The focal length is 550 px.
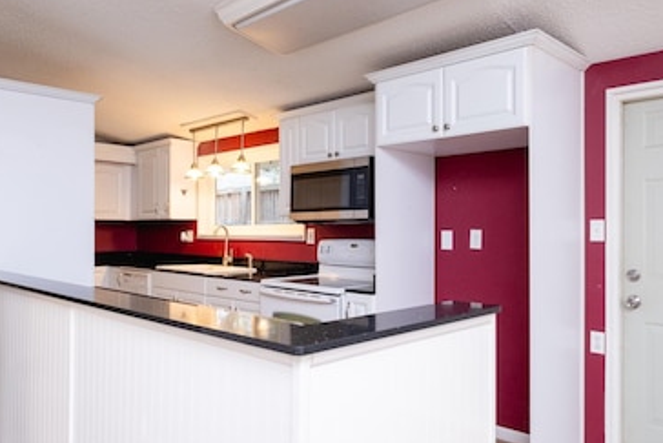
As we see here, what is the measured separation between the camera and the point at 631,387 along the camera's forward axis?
292cm

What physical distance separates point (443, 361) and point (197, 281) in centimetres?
321

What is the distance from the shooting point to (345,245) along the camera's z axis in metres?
3.85

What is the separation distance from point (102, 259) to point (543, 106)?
4.82 metres

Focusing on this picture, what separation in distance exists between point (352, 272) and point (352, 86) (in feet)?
4.12

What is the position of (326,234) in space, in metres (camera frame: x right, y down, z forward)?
(-0.04, 0.10, 4.27)

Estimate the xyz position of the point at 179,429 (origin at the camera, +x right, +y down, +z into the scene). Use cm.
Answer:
(-39, 54, 141)

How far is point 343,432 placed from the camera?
1232mm

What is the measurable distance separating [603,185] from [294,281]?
1930mm

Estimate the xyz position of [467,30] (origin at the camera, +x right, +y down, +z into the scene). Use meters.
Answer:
(0.65, -0.93, 2.72)

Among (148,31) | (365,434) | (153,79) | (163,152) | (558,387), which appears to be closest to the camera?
(365,434)

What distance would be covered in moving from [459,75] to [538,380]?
4.87ft

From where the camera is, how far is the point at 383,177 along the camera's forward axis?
10.5ft

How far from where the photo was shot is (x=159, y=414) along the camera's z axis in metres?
1.47

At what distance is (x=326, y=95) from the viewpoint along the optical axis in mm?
3925

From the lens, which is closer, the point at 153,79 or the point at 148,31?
the point at 148,31

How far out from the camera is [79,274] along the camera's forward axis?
3.49 metres

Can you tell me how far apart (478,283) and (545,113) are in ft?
3.86

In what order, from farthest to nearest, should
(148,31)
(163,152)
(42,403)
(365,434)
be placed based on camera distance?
(163,152)
(148,31)
(42,403)
(365,434)

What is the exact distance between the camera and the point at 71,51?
3.77 metres

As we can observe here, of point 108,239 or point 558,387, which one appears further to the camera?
point 108,239

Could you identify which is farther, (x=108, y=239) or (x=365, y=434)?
(x=108, y=239)

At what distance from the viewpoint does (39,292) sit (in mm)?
2040
